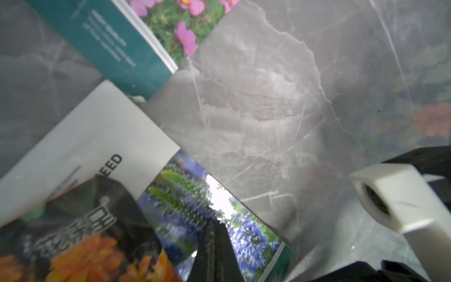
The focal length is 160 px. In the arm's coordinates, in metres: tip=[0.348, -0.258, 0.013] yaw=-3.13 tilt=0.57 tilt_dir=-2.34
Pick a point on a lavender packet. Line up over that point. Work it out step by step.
Lavender packet: pixel (186, 207)
Spot straight below the gripper: (217, 230)
Gap right in the picture ≈ -0.020 m
Gap up in the picture ≈ 0.020 m
Picture right, in the arm's axes = (cos(yaw), sin(yaw)) = (cos(-3.13), sin(-3.13)) = (-1.000, -0.012)
Picture up, in the arm's axes = (-sin(yaw), cos(yaw)) = (0.012, -1.000)
Move = gap right × picture right + gap up × picture up = -0.020 × (-1.000, -0.012) + 0.020 × (0.012, -1.000) = (0.020, -0.020) m
Target = tip + move = (0.348, -0.258) + (0.020, -0.020) = (0.368, -0.278) m
Length of the move = √(0.020² + (-0.020)²) = 0.028 m
Lined up to begin with (within 0.02 m)? 0.028 ≥ 0.02, so no
